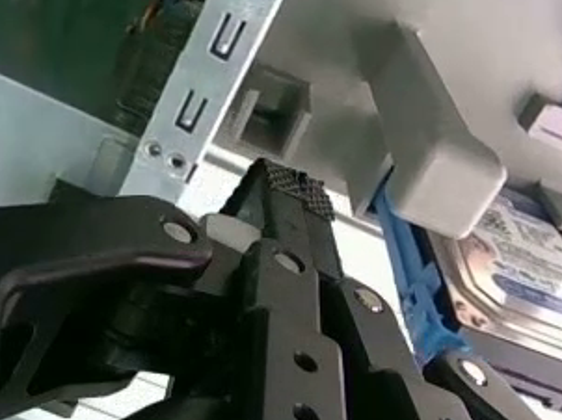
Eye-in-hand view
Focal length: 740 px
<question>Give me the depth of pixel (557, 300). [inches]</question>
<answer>roughly 11.6 in</answer>
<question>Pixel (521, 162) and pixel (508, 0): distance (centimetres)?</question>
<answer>roughly 8.3 cm</answer>
